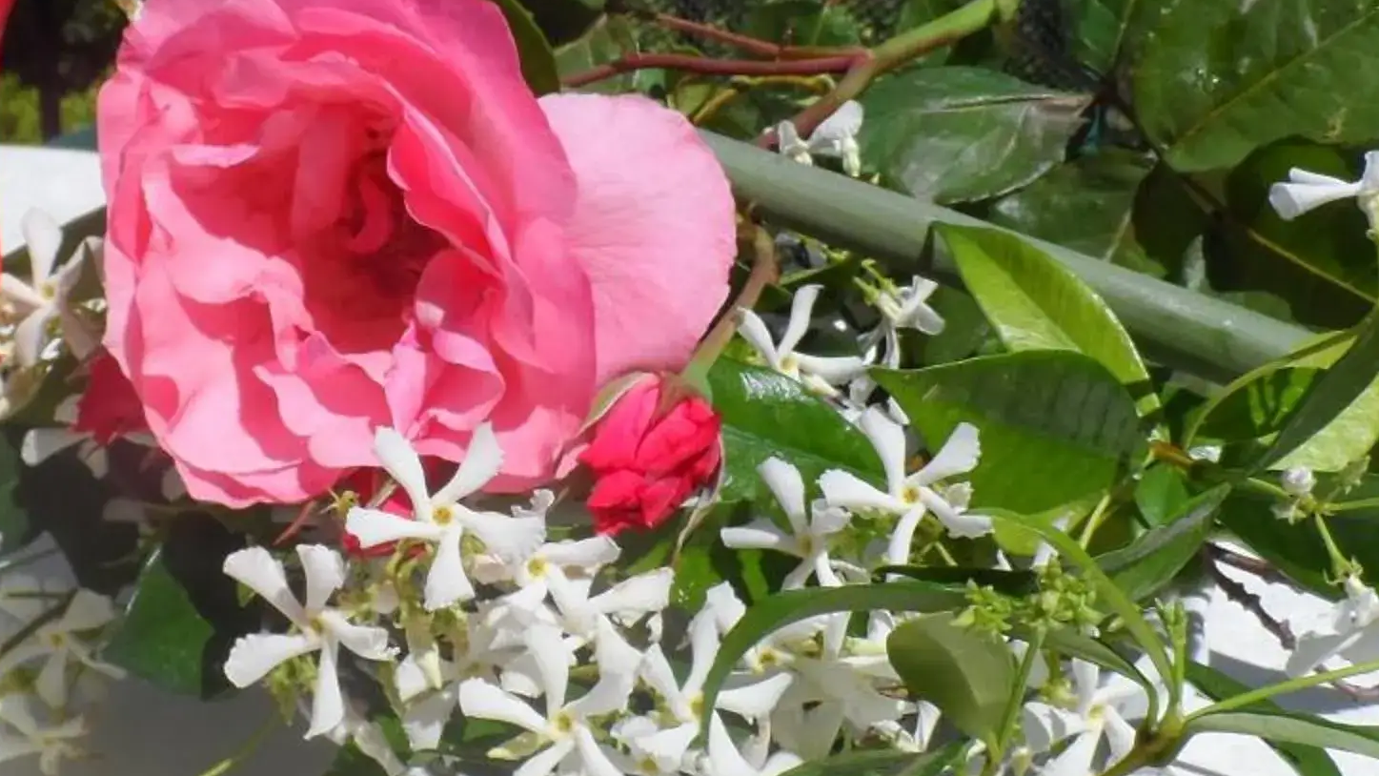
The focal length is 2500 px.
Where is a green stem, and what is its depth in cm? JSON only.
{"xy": [1121, 290], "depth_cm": 46.2}
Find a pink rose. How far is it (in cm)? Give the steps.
Position in the image: (383, 230)
Edge pixels: (103, 161), (715, 304)
Size in the image = √((715 - 103)² + (304 - 161)²) = 628 px
Actual size ≈ 10.7 cm
Depth = focal length × actual size / size in the image = 2500 × 10.7 / 628 = 42.6 cm
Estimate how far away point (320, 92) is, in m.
0.426
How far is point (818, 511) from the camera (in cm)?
42.4
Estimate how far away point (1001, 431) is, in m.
0.426
